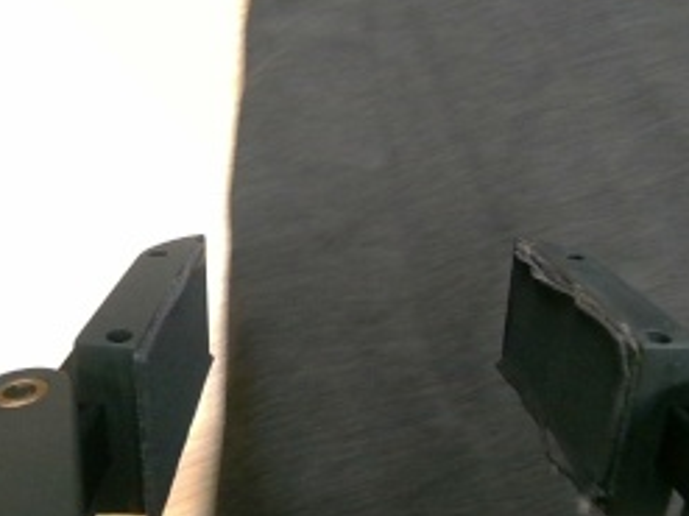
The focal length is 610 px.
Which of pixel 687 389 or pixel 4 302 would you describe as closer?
pixel 687 389

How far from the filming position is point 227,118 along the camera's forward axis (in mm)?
168

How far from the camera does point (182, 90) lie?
0.17 meters

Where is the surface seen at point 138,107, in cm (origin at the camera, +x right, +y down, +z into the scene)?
(-5.8, -4.2, 16.5)

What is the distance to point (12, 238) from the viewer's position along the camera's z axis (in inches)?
5.58

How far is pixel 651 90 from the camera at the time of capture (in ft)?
0.64

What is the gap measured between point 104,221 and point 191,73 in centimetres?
5.4

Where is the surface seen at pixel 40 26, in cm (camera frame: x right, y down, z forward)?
(-9.1, -7.0, 17.5)

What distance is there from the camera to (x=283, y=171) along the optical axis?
0.16 metres

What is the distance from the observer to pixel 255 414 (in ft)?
0.41

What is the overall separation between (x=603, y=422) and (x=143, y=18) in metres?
0.17

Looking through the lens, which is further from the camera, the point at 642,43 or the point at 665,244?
the point at 642,43

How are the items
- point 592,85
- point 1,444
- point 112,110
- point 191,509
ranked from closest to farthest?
point 1,444 → point 191,509 → point 112,110 → point 592,85

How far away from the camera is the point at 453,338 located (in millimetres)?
143

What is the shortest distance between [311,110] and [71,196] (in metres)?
0.07

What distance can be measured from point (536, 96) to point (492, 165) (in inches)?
1.25

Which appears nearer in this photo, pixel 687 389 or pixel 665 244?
pixel 687 389

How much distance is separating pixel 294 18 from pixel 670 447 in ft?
0.54

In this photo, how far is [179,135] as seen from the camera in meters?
0.16

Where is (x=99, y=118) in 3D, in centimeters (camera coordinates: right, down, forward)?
(-6.7, -3.8, 16.2)

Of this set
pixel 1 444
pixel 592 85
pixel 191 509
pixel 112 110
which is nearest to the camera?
pixel 1 444

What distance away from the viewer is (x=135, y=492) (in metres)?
0.07
